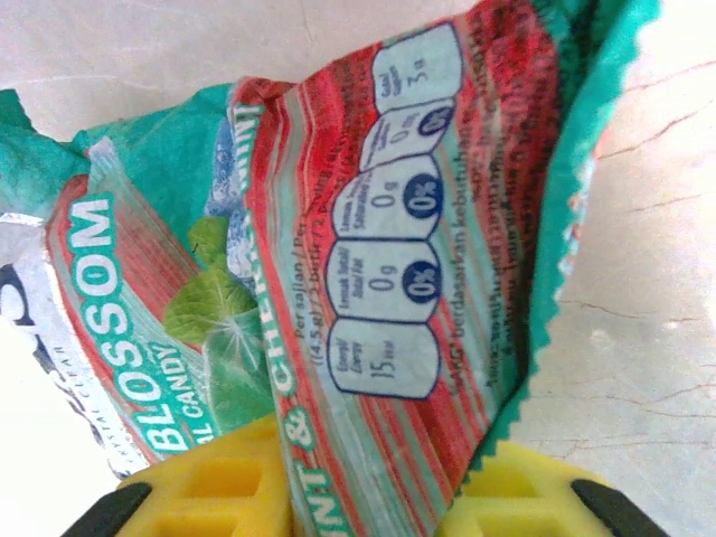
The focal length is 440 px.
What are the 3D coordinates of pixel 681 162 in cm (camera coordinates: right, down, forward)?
(5.6, -1.8, 7.5)

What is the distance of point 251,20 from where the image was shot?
9.4 centimetres

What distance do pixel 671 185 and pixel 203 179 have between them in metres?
0.085

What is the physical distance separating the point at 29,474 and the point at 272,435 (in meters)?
0.241

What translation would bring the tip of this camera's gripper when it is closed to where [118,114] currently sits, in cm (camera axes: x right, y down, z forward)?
(-6.4, -7.7, 2.4)

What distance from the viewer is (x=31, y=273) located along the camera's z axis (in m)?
0.088

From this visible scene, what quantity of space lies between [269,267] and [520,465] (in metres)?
0.049

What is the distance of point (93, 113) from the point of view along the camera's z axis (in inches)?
4.71

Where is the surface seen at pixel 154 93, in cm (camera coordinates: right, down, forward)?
(-5.0, -4.4, 10.9)

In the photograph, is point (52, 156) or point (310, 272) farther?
point (52, 156)

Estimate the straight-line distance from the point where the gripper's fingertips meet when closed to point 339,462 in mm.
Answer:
36

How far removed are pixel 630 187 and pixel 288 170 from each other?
0.061m

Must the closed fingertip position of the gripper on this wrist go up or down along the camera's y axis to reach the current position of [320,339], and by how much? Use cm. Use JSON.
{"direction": "up", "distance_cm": 2.6}

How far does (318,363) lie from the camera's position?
58 mm

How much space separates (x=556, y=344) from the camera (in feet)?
0.313

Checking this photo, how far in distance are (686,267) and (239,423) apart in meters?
0.090

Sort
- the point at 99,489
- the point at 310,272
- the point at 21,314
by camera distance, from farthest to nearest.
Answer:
the point at 99,489
the point at 21,314
the point at 310,272

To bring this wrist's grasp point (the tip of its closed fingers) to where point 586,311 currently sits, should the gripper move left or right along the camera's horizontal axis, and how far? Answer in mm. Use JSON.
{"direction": "right", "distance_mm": 47}

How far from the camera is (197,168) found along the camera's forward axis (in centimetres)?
8.3

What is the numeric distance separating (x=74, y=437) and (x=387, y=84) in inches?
8.50

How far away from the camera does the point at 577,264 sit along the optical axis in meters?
0.088

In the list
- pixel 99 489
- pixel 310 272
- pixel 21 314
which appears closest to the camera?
pixel 310 272

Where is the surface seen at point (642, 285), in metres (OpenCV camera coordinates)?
(0.056, 0.003, 0.085)

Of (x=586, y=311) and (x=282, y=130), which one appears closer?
(x=282, y=130)

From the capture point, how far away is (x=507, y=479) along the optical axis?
0.222ft

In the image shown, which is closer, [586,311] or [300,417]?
[300,417]

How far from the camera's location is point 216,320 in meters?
0.084
